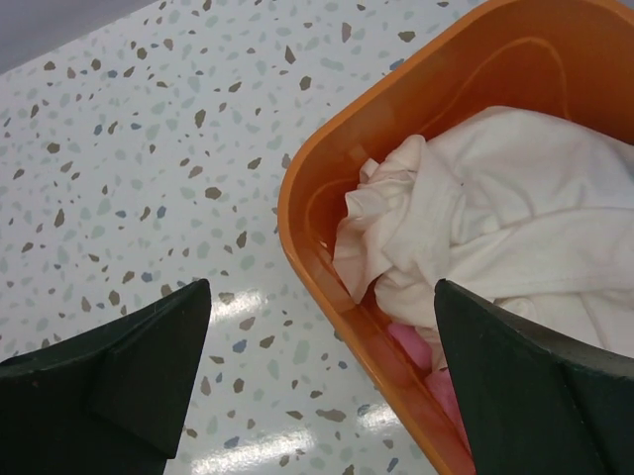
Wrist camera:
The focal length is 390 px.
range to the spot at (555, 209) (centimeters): 27
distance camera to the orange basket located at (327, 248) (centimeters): 35
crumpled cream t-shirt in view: yes
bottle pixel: not found
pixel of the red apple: can't see any red apple
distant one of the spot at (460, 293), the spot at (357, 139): spot at (357, 139)
